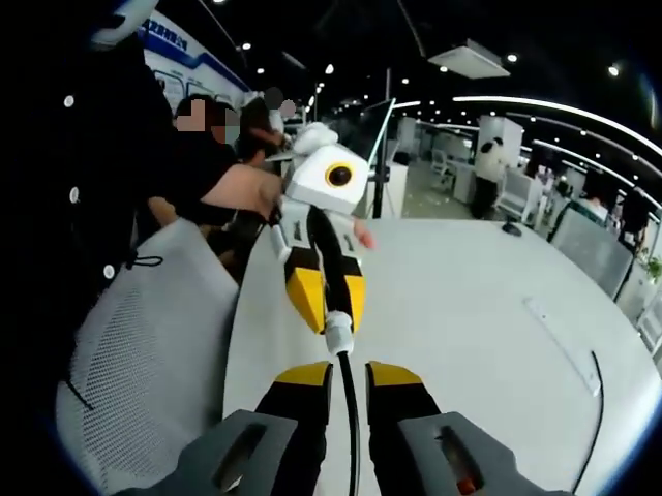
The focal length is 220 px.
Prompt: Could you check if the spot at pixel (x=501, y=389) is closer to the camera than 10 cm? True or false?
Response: False

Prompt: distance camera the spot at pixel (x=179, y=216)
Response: About 28.9 cm

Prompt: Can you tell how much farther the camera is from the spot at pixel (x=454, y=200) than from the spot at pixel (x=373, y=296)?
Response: About 319.6 cm

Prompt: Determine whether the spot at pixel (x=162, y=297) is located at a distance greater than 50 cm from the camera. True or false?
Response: False

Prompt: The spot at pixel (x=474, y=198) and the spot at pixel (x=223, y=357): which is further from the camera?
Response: The spot at pixel (x=474, y=198)

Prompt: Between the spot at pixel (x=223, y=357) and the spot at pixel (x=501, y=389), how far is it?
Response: About 41.5 cm

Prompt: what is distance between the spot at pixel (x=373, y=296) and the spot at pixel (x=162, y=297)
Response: About 33.9 cm

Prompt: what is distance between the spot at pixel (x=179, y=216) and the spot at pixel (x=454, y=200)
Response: About 418.3 cm

